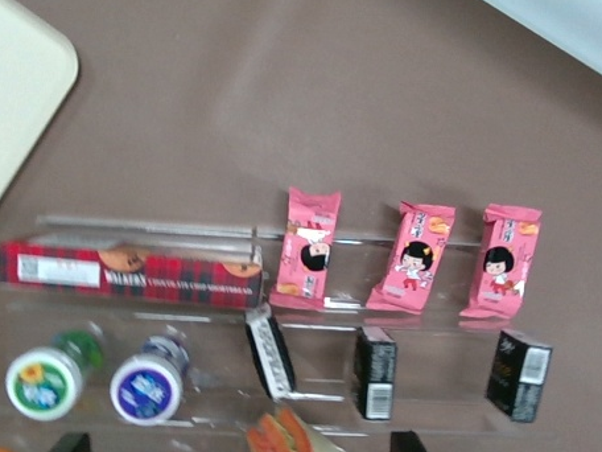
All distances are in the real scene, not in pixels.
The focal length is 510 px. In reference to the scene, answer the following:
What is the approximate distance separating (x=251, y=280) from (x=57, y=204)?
250 mm

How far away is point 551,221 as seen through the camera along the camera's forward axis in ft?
1.973

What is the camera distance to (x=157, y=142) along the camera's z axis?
1.826 ft

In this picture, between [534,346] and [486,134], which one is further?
[486,134]

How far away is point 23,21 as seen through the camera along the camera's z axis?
538 mm

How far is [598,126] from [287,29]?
371 millimetres

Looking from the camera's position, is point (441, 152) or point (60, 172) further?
point (441, 152)

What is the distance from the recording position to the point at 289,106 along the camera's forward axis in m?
0.569

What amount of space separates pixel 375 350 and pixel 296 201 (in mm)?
166

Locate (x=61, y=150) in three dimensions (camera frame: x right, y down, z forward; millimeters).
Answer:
(-261, -83, 547)

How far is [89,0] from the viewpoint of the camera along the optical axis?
1.790 feet

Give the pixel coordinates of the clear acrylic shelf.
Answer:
(247, 407)

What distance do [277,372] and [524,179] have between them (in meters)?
0.367

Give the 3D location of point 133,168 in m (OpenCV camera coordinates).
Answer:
(-0.183, -0.063, 0.555)

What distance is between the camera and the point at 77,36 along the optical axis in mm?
545

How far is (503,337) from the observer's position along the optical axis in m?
0.490

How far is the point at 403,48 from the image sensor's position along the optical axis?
1.901 feet

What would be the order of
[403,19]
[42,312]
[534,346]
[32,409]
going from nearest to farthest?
[32,409] → [534,346] → [42,312] → [403,19]
